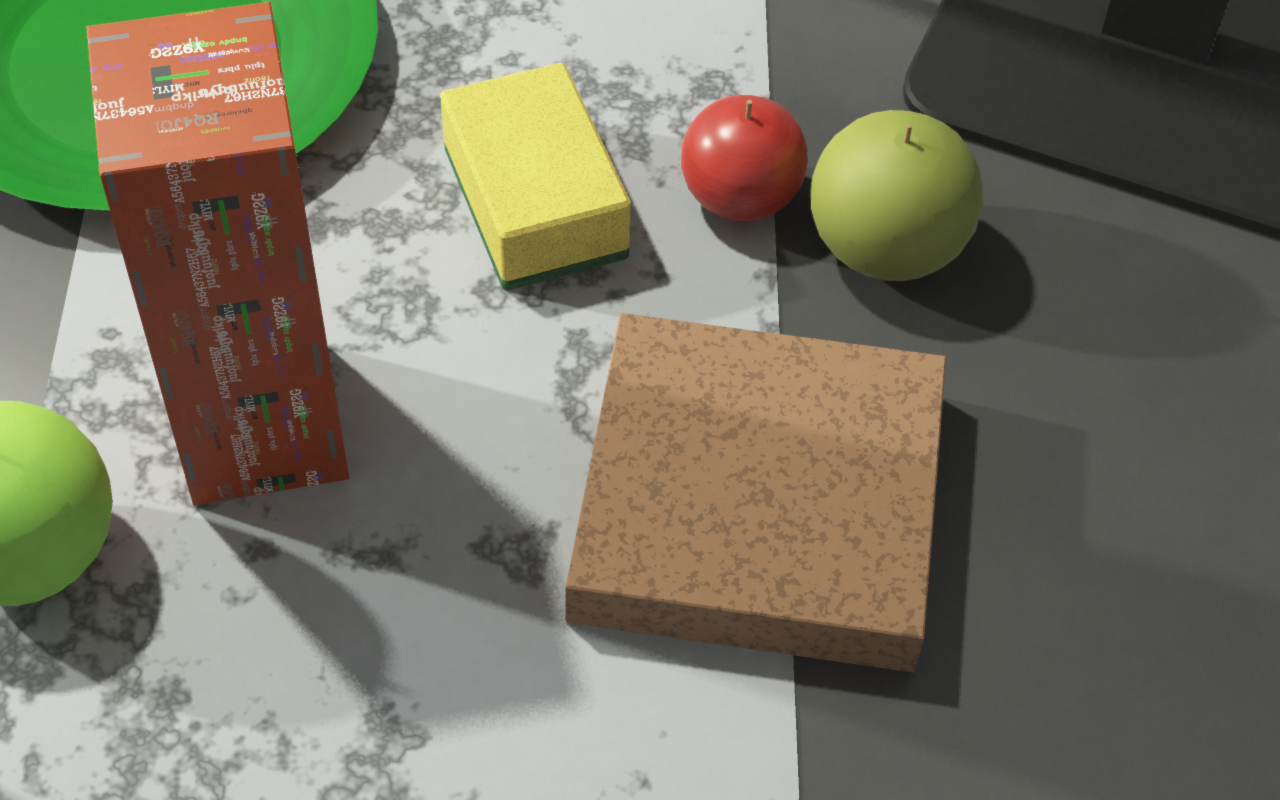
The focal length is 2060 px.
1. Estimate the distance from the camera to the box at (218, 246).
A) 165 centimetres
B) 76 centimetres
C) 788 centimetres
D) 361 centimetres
B) 76 centimetres
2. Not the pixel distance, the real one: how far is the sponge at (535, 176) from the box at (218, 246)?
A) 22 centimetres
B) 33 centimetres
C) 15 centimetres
A) 22 centimetres
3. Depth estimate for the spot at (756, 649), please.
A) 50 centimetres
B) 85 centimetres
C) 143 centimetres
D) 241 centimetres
B) 85 centimetres
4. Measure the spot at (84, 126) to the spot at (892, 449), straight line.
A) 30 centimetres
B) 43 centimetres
B) 43 centimetres
